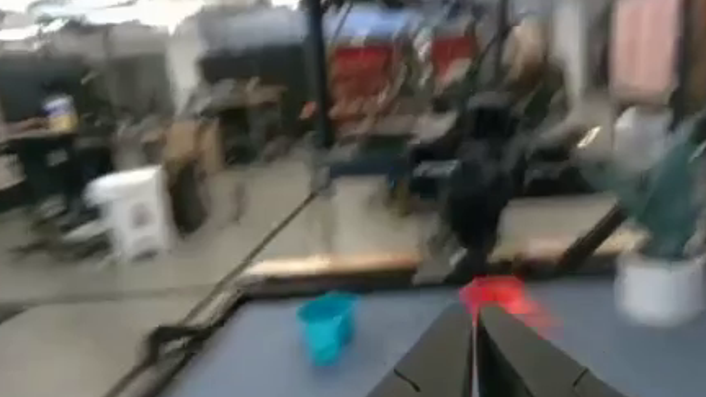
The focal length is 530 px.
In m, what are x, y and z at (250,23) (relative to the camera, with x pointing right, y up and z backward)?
(-0.931, 1.633, -5.253)

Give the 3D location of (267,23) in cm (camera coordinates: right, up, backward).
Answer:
(-78.2, 164.0, -525.6)

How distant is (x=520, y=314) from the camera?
26.39 inches

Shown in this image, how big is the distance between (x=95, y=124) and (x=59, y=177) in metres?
0.590

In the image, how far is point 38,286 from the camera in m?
4.064

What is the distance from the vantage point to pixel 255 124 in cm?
550.4

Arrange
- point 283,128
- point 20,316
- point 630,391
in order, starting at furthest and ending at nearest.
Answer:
point 283,128, point 20,316, point 630,391

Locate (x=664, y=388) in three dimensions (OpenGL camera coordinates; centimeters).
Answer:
(31.3, -19.1, -48.3)

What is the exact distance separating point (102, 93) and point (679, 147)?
5381mm

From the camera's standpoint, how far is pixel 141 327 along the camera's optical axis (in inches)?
121.39

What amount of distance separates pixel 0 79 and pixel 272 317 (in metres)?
5.128

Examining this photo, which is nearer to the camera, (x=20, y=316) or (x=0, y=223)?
(x=20, y=316)

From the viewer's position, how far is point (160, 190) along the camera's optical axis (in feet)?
15.009

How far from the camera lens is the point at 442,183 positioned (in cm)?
60.7

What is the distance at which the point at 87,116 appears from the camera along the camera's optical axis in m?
5.165

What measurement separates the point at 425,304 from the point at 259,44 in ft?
16.103

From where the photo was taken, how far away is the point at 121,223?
437.8 cm

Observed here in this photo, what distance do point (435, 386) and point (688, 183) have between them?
0.620m

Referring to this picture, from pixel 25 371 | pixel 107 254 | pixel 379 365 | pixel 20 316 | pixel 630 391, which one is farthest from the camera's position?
pixel 107 254

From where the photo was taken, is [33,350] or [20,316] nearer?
[33,350]

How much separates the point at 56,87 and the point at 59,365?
122.19 inches

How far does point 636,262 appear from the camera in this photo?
0.631 meters

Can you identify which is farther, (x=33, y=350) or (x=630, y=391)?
(x=33, y=350)
